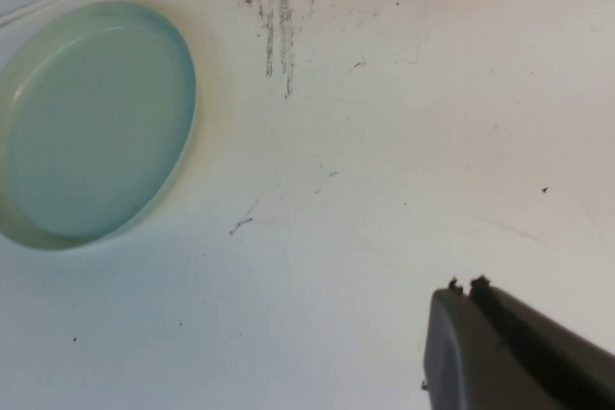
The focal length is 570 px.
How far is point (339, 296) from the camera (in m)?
0.31
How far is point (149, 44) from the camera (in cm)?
40.5
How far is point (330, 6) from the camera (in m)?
0.37
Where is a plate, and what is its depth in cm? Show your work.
Pixel: (89, 112)
Edges: (25, 245), (144, 6)
Size in the image = sqrt((144 - 25)**2 + (245 - 6)**2) = 267 px
True size ~ 18.4 cm
Depth = focal length * true size / size in the image = 570 * 18.4 / 267 = 39.3 cm
